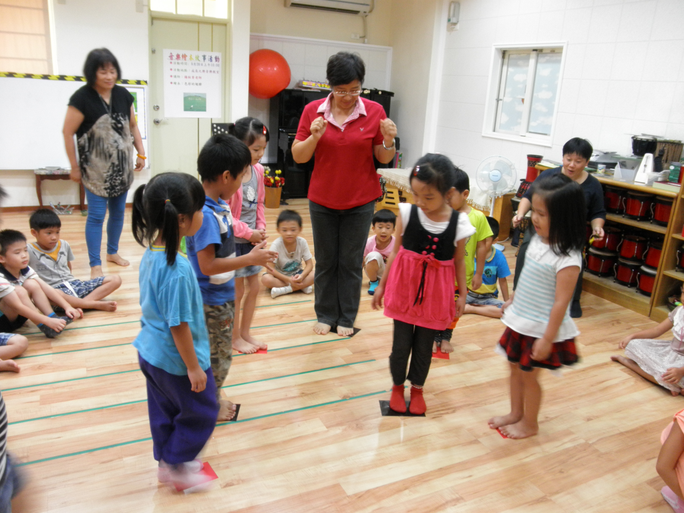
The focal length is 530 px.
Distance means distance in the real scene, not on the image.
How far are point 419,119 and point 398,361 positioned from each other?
17.3ft

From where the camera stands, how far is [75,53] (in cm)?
534

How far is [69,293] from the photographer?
317 cm

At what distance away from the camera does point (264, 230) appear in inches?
89.5

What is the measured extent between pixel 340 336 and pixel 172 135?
4.21 meters

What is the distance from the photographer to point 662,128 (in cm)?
413

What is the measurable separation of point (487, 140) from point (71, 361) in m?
4.81

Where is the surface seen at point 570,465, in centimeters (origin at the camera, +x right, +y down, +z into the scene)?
(90, 82, 208)

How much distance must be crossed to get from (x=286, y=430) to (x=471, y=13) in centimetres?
550

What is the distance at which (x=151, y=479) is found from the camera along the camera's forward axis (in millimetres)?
1859

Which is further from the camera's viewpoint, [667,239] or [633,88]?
[633,88]

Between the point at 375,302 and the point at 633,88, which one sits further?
the point at 633,88

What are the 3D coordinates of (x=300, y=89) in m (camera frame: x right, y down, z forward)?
(-0.51, -2.08, 6.59)

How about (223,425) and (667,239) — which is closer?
(223,425)

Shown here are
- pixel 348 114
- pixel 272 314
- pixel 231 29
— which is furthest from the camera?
pixel 231 29

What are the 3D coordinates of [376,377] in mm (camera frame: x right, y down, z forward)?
(172, 606, 2652)

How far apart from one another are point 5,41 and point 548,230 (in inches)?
268

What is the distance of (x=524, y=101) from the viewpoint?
5.59 m

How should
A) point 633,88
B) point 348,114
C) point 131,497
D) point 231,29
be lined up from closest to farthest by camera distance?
point 131,497 → point 348,114 → point 633,88 → point 231,29

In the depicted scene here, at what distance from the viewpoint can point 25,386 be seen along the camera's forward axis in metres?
2.40

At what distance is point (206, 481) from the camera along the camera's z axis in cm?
185

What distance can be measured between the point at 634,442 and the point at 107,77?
11.6 ft

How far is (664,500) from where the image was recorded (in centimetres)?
191
